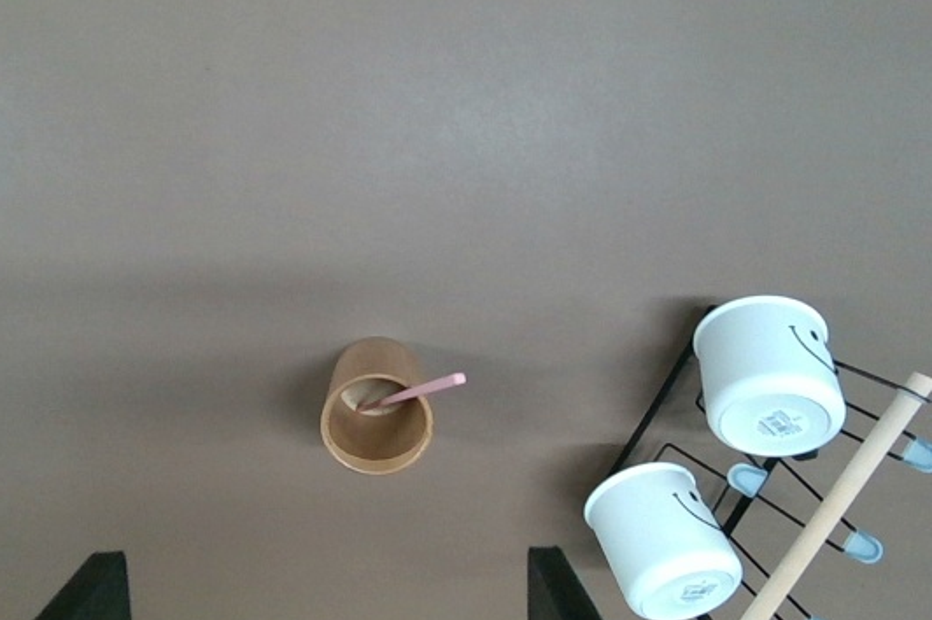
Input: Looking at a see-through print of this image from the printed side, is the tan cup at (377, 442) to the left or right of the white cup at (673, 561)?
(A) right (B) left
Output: (B) left
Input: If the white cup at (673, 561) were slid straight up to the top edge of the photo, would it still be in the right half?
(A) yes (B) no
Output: (A) yes
